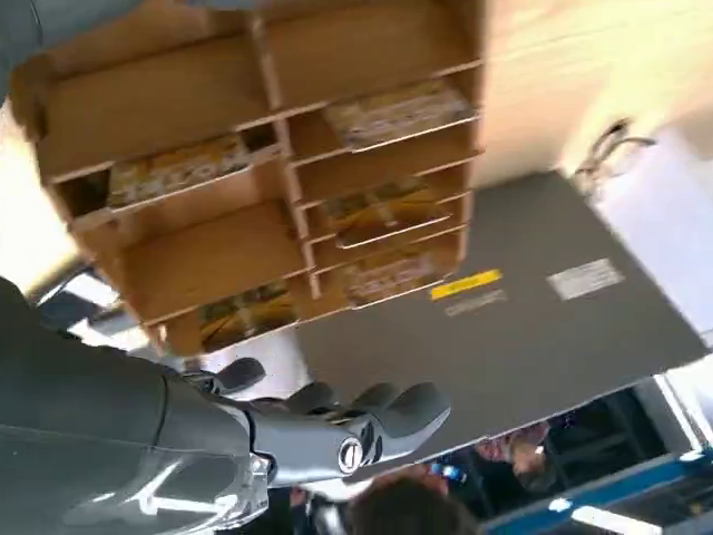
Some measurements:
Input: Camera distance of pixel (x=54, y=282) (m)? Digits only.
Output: 0.41
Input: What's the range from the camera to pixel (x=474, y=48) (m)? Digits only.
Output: 0.22
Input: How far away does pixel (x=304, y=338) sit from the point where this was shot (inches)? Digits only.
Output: 19
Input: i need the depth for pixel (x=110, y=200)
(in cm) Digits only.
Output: 17
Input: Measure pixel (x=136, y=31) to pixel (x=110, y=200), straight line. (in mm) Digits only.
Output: 85
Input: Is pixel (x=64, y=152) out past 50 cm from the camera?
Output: No
